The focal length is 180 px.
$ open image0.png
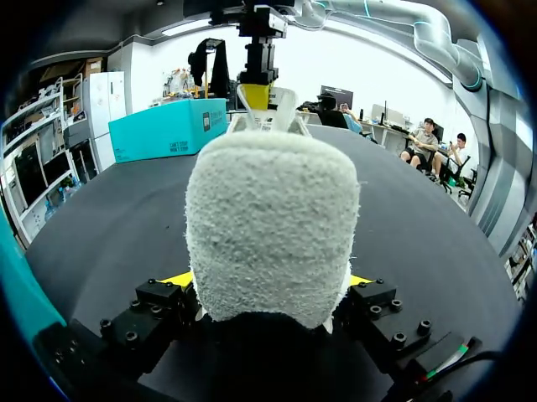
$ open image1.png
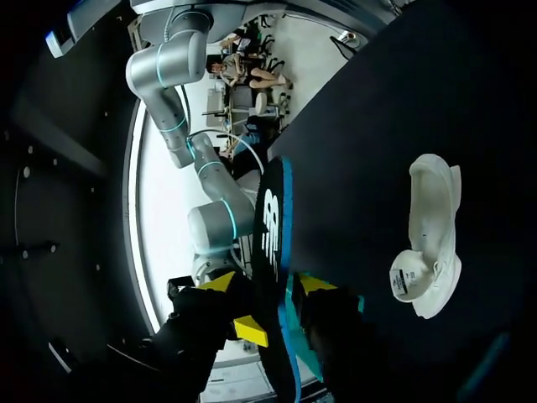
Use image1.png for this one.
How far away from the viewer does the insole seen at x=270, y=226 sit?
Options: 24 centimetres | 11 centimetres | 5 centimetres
11 centimetres
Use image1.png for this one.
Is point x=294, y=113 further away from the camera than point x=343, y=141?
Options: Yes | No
Yes
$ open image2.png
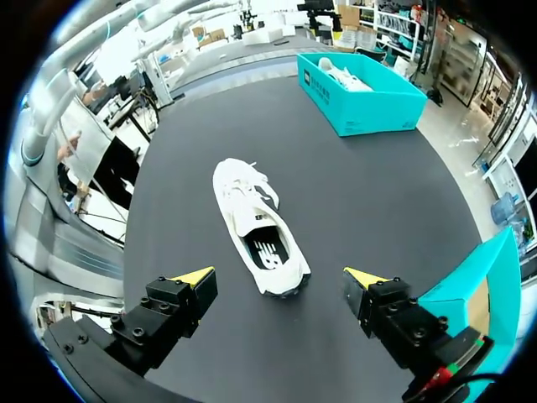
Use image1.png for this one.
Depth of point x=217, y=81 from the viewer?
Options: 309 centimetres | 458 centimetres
309 centimetres
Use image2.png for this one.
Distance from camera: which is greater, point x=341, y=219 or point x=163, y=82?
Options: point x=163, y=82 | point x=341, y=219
point x=163, y=82
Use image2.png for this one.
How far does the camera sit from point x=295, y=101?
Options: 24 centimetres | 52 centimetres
52 centimetres
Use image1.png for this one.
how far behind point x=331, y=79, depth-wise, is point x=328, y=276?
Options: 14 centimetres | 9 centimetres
14 centimetres
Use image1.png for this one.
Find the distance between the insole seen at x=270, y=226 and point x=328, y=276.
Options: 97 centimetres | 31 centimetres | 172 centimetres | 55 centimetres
55 centimetres
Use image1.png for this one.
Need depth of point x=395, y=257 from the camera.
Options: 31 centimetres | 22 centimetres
31 centimetres
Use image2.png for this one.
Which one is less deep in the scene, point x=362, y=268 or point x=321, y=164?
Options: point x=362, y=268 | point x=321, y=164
point x=362, y=268
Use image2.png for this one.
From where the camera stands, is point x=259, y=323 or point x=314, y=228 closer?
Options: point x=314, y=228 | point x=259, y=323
point x=259, y=323
